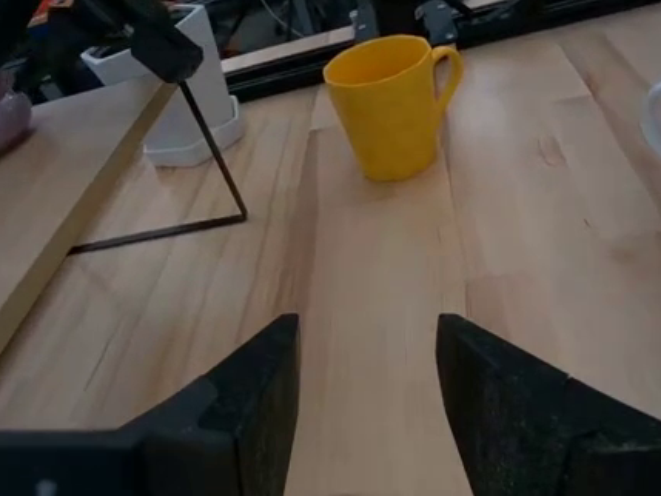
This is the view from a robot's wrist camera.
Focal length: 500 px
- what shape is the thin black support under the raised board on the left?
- It's a thin angular frame that bends to a sharp corner at the tabletop.
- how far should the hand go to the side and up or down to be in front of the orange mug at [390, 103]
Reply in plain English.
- The offset is 34 mm right and 34 mm up.
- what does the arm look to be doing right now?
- Possibly approaching a mug, gripper empty
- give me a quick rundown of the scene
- An open black gripper is over a light wood tabletop, with a yellow mug standing toward the back. On the left there's a raised wooden board with a thin black angled support, and a white planter-like pot on a saucer behind it. Dark rails and clutter run along the far edge, and part of a pale object shows at the right edge.
